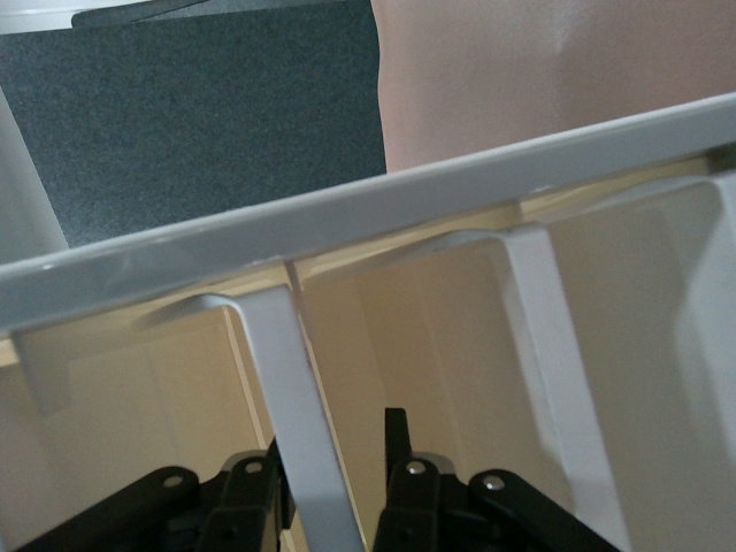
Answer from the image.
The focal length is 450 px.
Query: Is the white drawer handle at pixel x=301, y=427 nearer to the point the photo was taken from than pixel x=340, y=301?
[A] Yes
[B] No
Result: [A] Yes
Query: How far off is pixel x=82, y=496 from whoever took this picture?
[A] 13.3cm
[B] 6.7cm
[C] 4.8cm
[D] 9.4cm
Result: [A] 13.3cm
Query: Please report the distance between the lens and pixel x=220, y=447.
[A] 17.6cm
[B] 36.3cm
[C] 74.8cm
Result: [A] 17.6cm
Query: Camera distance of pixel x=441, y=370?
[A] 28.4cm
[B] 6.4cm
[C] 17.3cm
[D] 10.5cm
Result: [C] 17.3cm
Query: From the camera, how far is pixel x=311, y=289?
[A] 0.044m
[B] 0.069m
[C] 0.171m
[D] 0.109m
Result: [C] 0.171m
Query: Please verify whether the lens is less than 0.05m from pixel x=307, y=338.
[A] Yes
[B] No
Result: [B] No
